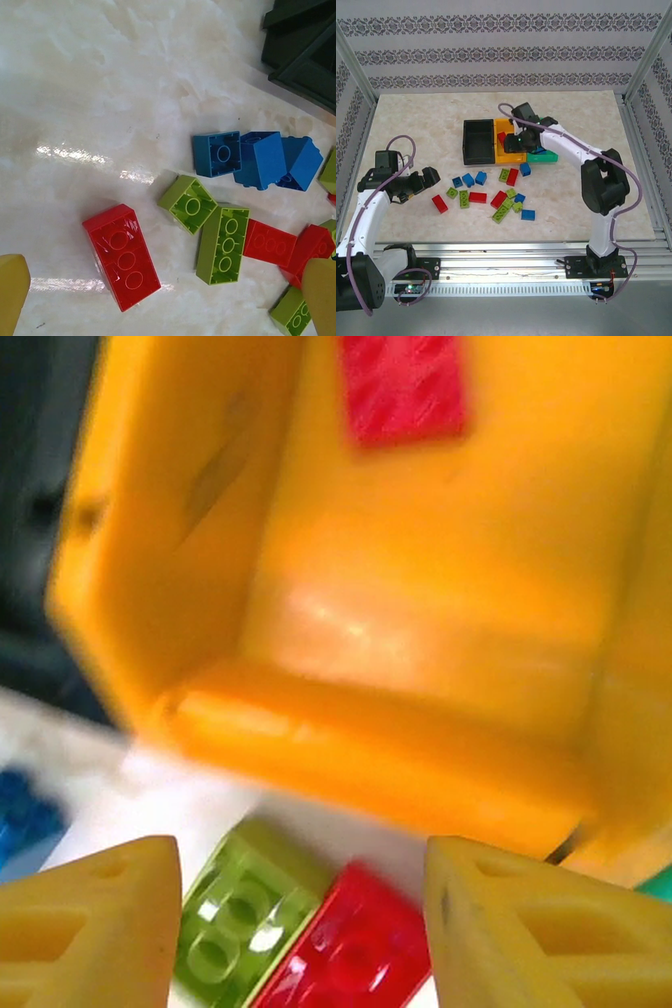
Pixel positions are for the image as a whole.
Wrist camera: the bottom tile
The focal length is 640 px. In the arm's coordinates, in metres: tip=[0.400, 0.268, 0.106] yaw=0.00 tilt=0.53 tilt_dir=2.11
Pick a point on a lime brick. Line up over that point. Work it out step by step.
Lime brick: pixel (242, 912)
Where the gripper would land: (367, 783)
Error right in the picture: about -0.038 m
Error up in the picture: about -0.043 m
Picture right, in the arm's axes = (cos(yaw), sin(yaw)) = (cos(0.00), sin(0.00)) = (1.000, 0.000)
Picture up, in the arm's axes = (-sin(yaw), cos(yaw)) = (0.000, 1.000)
Move = error right * picture right + error up * picture up = -0.038 * (1.000, 0.000) + (-0.043) * (0.000, 1.000) = (-0.038, -0.043) m
New position = tip + move = (0.400, 0.268) + (-0.038, -0.043) = (0.362, 0.225) m
Length of the move = sqrt((-0.038)^2 + (-0.043)^2) = 0.057 m
Lined up before moving (within 0.02 m)? 0.057 >= 0.02, so no
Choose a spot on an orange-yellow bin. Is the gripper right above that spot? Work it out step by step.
Orange-yellow bin: pixel (427, 638)
Where the gripper would land: (367, 783)
Error right in the picture: about 0.011 m
Error up in the picture: about 0.032 m
Picture right, in the arm's axes = (cos(yaw), sin(yaw)) = (cos(0.00), sin(0.00)) = (1.000, 0.000)
Picture up, in the arm's axes = (-sin(yaw), cos(yaw)) = (0.000, 1.000)
Move = error right * picture right + error up * picture up = 0.011 * (1.000, 0.000) + 0.032 * (0.000, 1.000) = (0.011, 0.032) m
New position = tip + move = (0.400, 0.268) + (0.011, 0.032) = (0.411, 0.300) m
Length of the move = sqrt(0.011^2 + 0.032^2) = 0.034 m
Lined up (within 0.02 m)? 0.034 >= 0.02, so no
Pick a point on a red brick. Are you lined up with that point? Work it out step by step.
Red brick: pixel (392, 339)
Where the gripper would land: (367, 783)
Error right in the picture: about 0.004 m
Error up in the picture: about 0.107 m
Picture right, in the arm's axes = (cos(yaw), sin(yaw)) = (cos(0.00), sin(0.00)) = (1.000, 0.000)
Picture up, in the arm's axes = (-sin(yaw), cos(yaw)) = (0.000, 1.000)
Move = error right * picture right + error up * picture up = 0.004 * (1.000, 0.000) + 0.107 * (0.000, 1.000) = (0.004, 0.107) m
New position = tip + move = (0.400, 0.268) + (0.004, 0.107) = (0.404, 0.375) m
Length of the move = sqrt(0.004^2 + 0.107^2) = 0.107 m
Lined up (within 0.02 m)? 0.107 >= 0.02, so no
